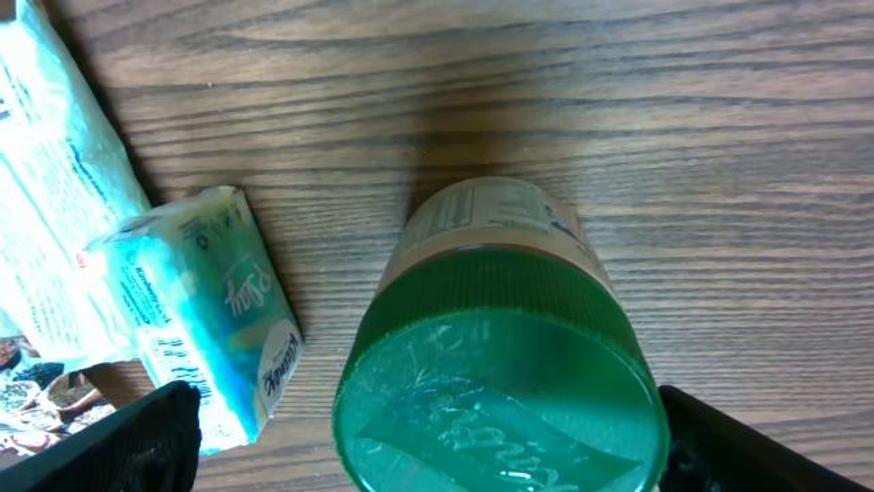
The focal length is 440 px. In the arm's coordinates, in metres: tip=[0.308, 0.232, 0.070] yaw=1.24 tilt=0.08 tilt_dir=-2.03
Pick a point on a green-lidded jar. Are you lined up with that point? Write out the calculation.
Green-lidded jar: pixel (499, 383)
Going straight down, the gripper lands at: (432, 406)
Gap right in the image ≈ 0.013 m
Gap up in the image ≈ 0.014 m
Image right, in the arm's axes = (cos(yaw), sin(yaw)) = (cos(1.24), sin(1.24)) = (0.325, 0.946)
Image up, in the arm's axes = (-sin(yaw), cos(yaw)) = (-0.946, 0.325)
Move = gap right × image right + gap up × image up = 0.013 × (0.325, 0.946) + 0.014 × (-0.946, 0.325) = (-0.009, 0.017) m
Goal = tip + move = (0.308, 0.232) + (-0.009, 0.017) = (0.299, 0.249) m
Length of the move = √((-0.009)² + 0.017²) = 0.019 m
Lined up (within 0.02 m)? 0.019 < 0.02, so yes
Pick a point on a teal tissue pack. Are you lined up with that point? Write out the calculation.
Teal tissue pack: pixel (206, 328)
Going straight down, the gripper lands at: (432, 406)
Gap right in the image ≈ -0.069 m
Gap up in the image ≈ -0.006 m (as if seen from straight overhead; perspective puts the point's pixel above the landing spot)
Image right, in the arm's axes = (cos(yaw), sin(yaw)) = (cos(1.24), sin(1.24)) = (0.325, 0.946)
Image up, in the arm's axes = (-sin(yaw), cos(yaw)) = (-0.946, 0.325)
Move = gap right × image right + gap up × image up = -0.069 × (0.325, 0.946) + (-0.006) × (-0.946, 0.325) = (-0.017, -0.067) m
Goal = tip + move = (0.308, 0.232) + (-0.017, -0.067) = (0.291, 0.165) m
Length of the move = √((-0.017)² + (-0.067)²) = 0.069 m
Lined up (within 0.02 m)? 0.069 ≥ 0.02, so no
